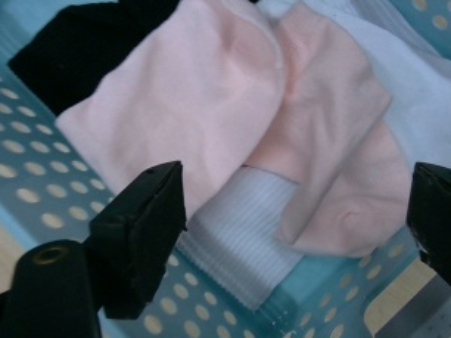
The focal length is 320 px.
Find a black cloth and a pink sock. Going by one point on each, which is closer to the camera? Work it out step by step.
Black cloth: pixel (93, 33), depth ≈ 18.9 cm
Pink sock: pixel (182, 105), depth ≈ 16.7 cm
Depths: 16.7 < 18.9
Closer: pink sock
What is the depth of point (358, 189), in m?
0.173
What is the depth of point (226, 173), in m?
0.166
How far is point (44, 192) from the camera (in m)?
0.142
